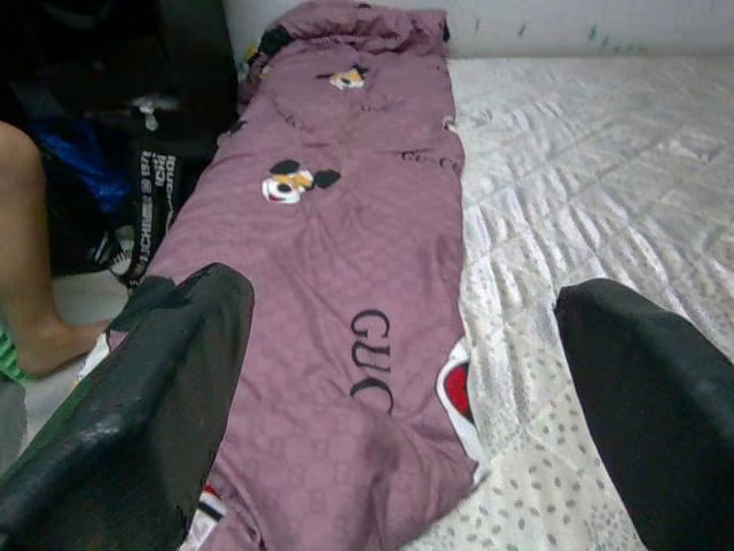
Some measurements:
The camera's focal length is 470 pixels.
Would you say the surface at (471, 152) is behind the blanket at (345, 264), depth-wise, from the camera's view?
Yes.
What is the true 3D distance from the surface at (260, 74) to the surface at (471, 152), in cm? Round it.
68
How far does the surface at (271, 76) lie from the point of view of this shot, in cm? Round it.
114
